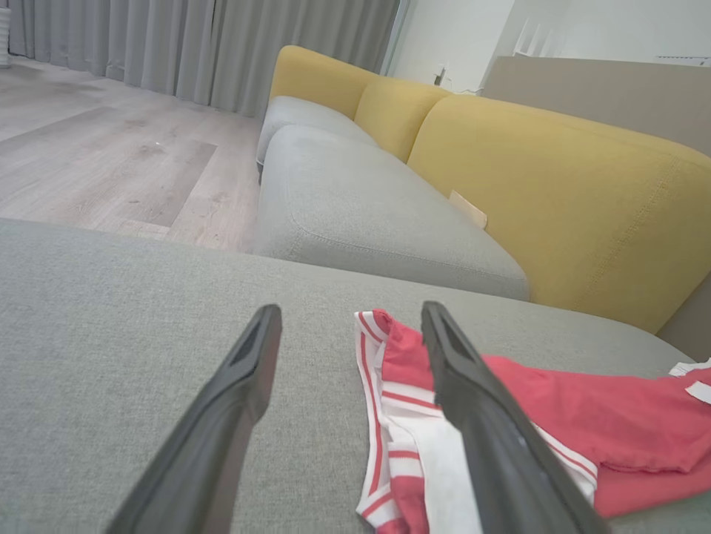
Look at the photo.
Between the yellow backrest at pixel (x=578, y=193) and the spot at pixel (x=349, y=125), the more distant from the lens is the spot at pixel (x=349, y=125).
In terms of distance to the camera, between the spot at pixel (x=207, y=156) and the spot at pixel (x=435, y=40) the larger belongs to the spot at pixel (x=435, y=40).
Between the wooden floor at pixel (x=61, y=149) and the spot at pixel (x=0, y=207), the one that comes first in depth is the spot at pixel (x=0, y=207).
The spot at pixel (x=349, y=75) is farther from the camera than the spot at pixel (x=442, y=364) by 2.5 m.
